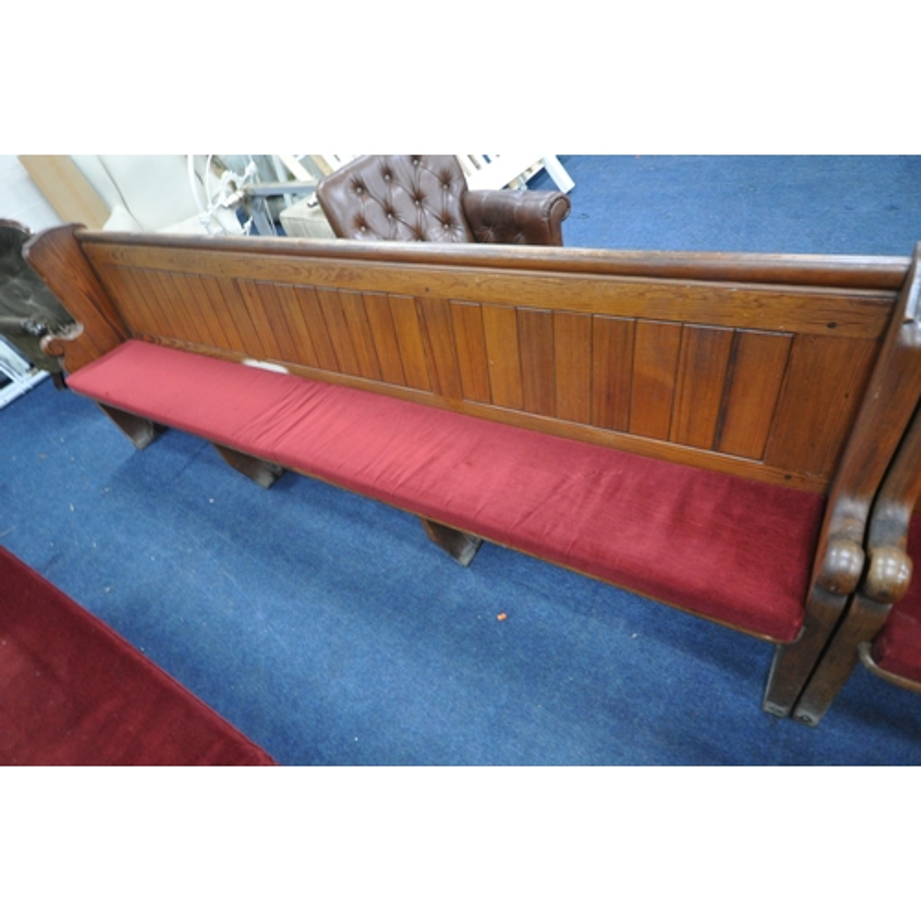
Prompt: Camera distance of the brown leather armchair? Give it in meters. Round it.
Response: 2.5 m.

Prompt: Which would the camera see as farther away: the surface at (461,437) or the leather chair armrest seen at (516,216)?
Response: The leather chair armrest seen at (516,216).

Prompt: Find the distance between the surface at (627,634) and the camera. Give it in meters. Round it.
Response: 1.7 m.

